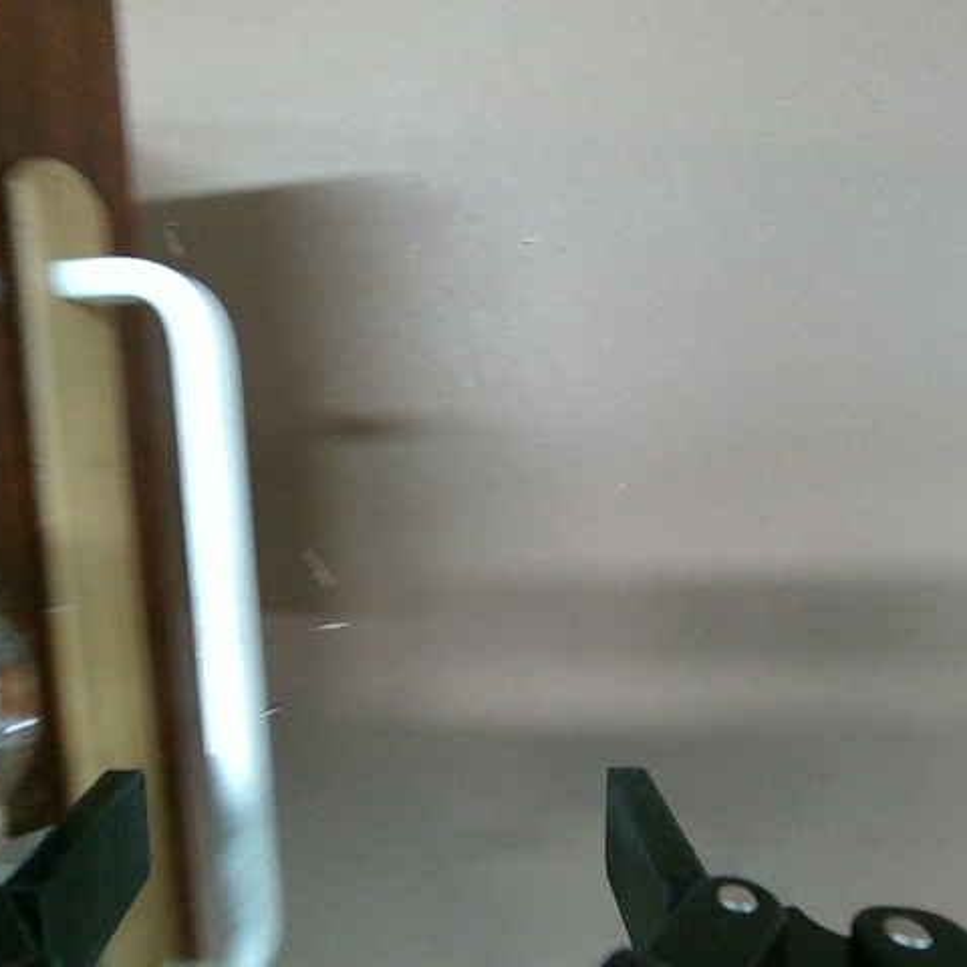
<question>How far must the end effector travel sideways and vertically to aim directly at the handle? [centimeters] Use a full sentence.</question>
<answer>In the wrist camera view, aligning the jaws with the handle takes a move of 3.6 cm to the left and 9.7 cm up.</answer>
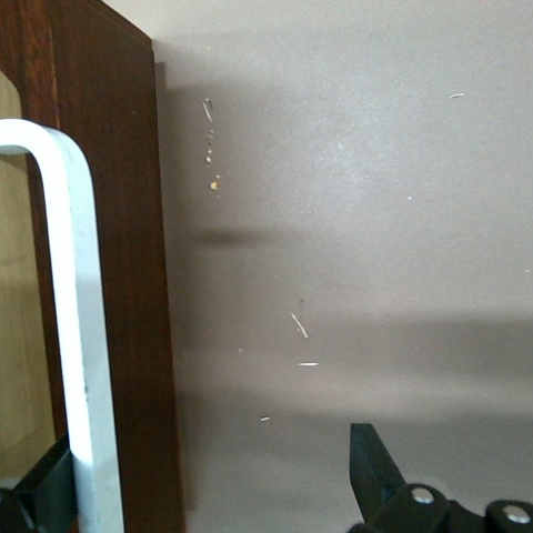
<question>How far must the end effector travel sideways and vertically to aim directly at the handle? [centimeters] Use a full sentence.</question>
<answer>In the wrist camera view, aligning the jaws with the handle takes a move of 4.4 cm to the left and 9.9 cm up.</answer>
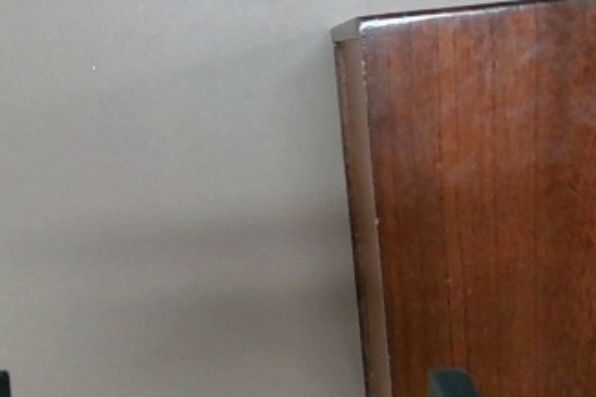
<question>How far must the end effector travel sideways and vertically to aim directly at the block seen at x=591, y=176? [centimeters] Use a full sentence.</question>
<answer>In the wrist camera view, aligning the jaws with the block takes a move of 19.0 cm to the right and 1.1 cm up.</answer>
